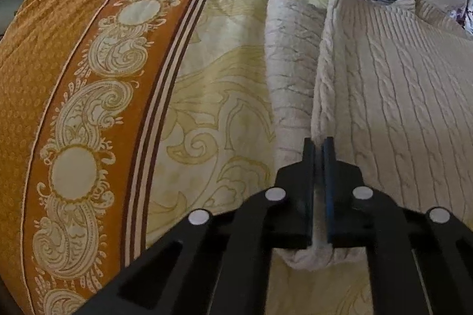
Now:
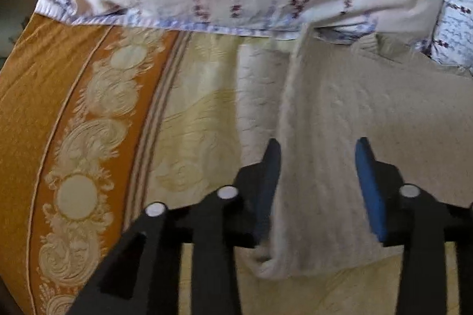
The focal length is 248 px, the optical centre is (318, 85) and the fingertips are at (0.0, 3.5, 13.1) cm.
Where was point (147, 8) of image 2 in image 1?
out of view
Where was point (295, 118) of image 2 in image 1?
[336, 75]
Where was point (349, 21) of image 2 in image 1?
out of view
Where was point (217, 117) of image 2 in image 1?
[242, 76]
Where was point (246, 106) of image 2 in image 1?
[277, 62]
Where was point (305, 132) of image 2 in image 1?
[347, 92]
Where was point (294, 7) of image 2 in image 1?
out of view
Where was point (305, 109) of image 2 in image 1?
[346, 65]
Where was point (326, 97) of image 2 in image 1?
[367, 54]
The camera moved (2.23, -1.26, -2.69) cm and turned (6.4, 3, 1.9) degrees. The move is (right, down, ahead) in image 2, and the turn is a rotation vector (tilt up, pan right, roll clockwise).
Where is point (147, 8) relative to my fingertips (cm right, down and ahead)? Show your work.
Same point in image 1: out of view, so can't triangulate
Depth by eye ≈ 21.1 cm
Right of the camera ≈ -18.5 cm
Down from the camera ≈ -8.3 cm
Offset = (right, down, depth) - fingertips = (-18.5, -8.3, 21.1) - (0.0, 3.5, 13.1) = (-18.5, -11.8, 8.0) cm
Between the fingers? no
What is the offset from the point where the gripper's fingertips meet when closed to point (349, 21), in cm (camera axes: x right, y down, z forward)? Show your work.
Same point in image 1: out of view, so can't triangulate
Depth by eye ≈ 29.2 cm
Right of the camera ≈ 3.7 cm
Down from the camera ≈ -7.7 cm
Offset = (right, down, depth) - fingertips = (3.7, -7.7, 29.2) - (0.0, 3.5, 13.1) = (3.7, -11.2, 16.1) cm
Between the fingers? no
